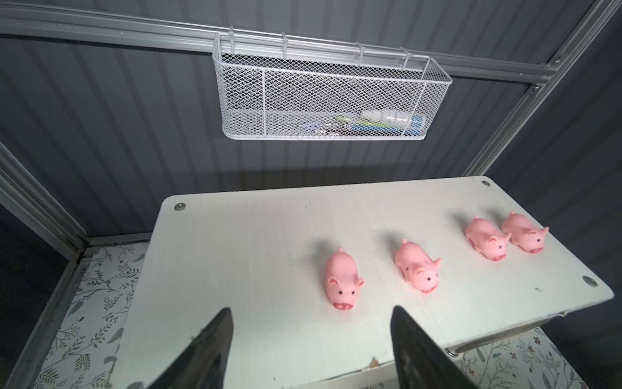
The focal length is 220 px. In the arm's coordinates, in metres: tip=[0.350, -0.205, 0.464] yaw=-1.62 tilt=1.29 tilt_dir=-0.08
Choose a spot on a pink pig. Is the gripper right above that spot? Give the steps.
Pink pig: at (528, 235)
Spot straight below the gripper: (292, 374)
Gap right in the picture ≈ 0.278 m
Gap up in the picture ≈ 0.127 m
Picture right, in the arm's axes = (cos(yaw), sin(yaw)) = (cos(-1.62), sin(-1.62)) = (-0.049, -0.999)
Picture up, in the arm's axes = (-sin(yaw), cos(yaw)) = (0.999, -0.049)
Move = gap right * picture right + gap up * picture up = 0.278 * (-0.049, -0.999) + 0.127 * (0.999, -0.049) = (0.113, -0.284) m
Goal = tip + move = (0.350, -0.205) + (0.113, -0.284) = (0.463, -0.489) m
Length of the move = sqrt(0.113^2 + (-0.284)^2) = 0.306 m
Lined up (within 0.02 m)? 0.306 >= 0.02, so no
